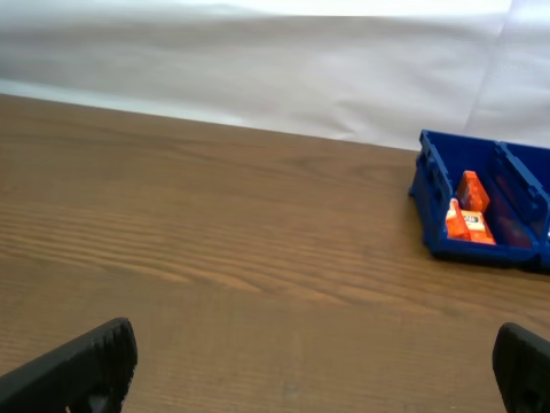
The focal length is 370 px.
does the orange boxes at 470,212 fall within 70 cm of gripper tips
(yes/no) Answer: Yes.
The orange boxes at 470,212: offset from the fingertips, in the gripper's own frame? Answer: 16.6 cm to the right, 12.0 cm down and 31.5 cm forward.
